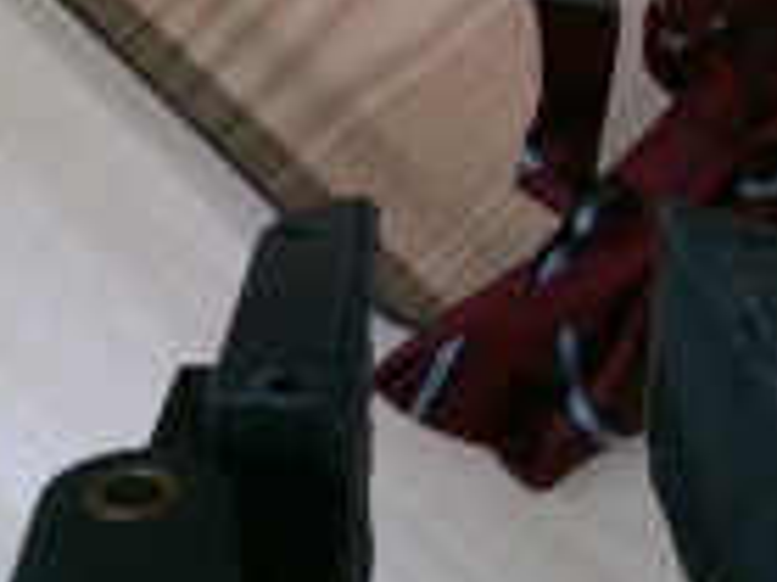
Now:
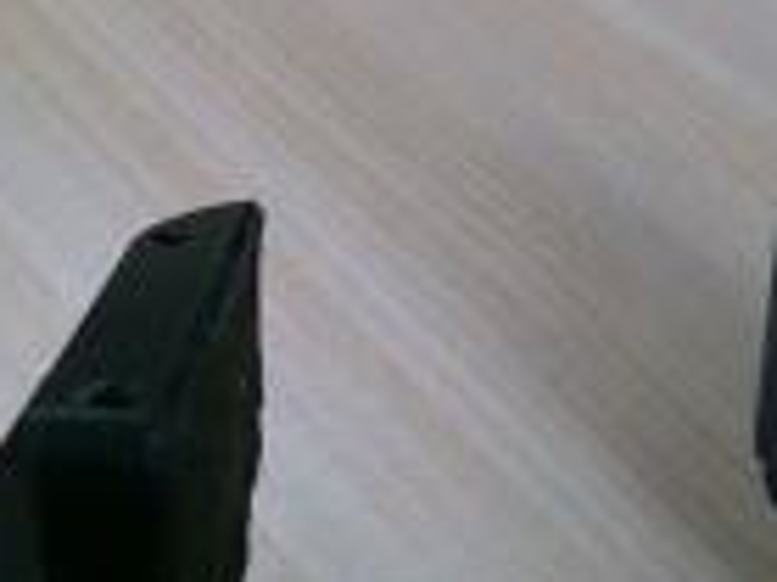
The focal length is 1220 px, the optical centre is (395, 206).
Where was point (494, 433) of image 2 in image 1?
out of view
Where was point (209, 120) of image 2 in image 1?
out of view
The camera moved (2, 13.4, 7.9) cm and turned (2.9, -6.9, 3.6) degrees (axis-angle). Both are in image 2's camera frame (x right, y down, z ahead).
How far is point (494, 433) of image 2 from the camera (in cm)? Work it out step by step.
In image 1: out of view, so can't triangulate
Estimated depth ≈ 15.3 cm
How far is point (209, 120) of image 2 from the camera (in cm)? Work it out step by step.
In image 1: out of view, so can't triangulate
Estimated depth ≈ 18.0 cm
